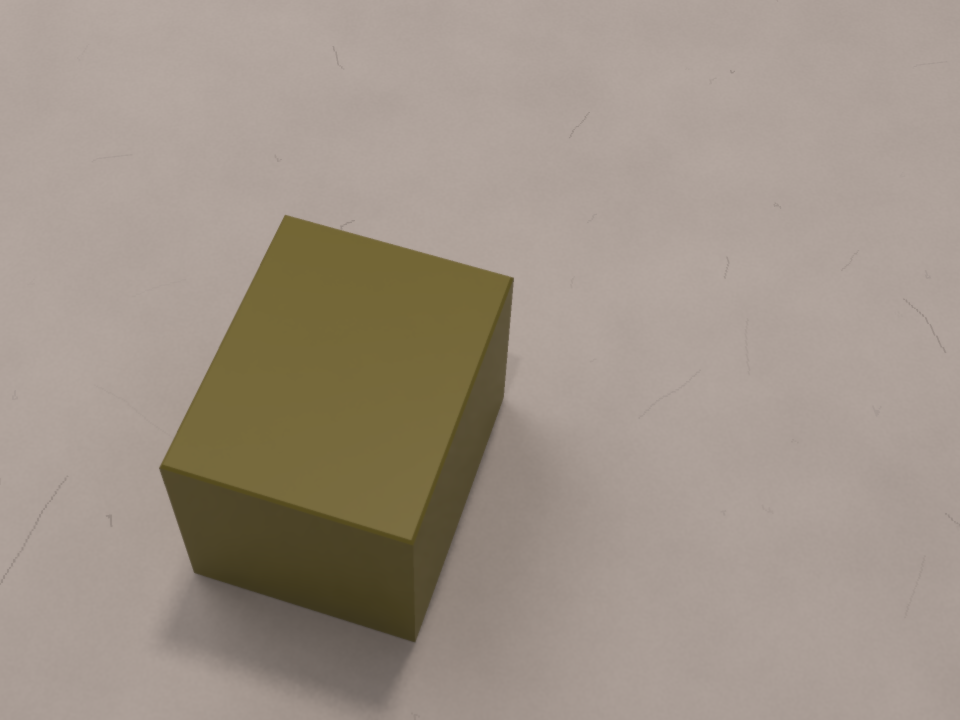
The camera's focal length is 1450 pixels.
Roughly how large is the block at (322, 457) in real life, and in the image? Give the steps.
True size ~ 7.2 cm
Endpoints: (272, 597), (398, 246)
Size in pixels = sqrt((398 - 272)**2 + (597 - 246)**2) = 373 px
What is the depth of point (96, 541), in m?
0.287
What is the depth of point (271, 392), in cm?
25.5
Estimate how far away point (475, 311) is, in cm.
26.5
